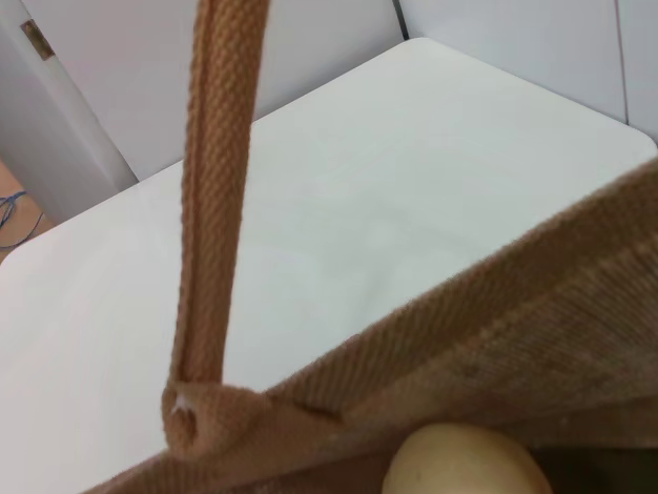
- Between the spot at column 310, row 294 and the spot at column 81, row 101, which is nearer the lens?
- the spot at column 310, row 294
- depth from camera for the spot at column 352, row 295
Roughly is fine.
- approximately 52cm
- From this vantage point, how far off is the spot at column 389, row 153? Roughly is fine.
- approximately 67cm
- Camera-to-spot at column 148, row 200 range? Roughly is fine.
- approximately 79cm
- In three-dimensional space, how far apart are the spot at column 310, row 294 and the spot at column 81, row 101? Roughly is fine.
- approximately 44cm
